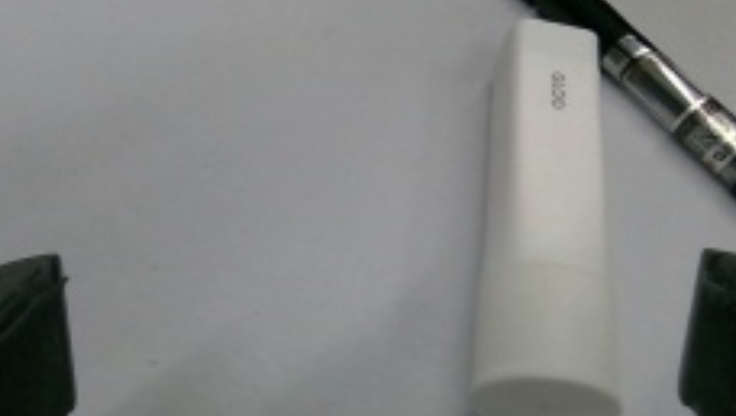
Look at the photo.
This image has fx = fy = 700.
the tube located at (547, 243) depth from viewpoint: 12.8 cm.
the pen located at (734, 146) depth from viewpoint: 16.8 cm.
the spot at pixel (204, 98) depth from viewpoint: 16.2 cm.
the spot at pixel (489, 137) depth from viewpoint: 16.9 cm.
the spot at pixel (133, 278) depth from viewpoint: 13.4 cm.
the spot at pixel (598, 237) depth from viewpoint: 13.2 cm.
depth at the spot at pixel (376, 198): 15.4 cm.
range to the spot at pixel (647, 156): 17.4 cm.
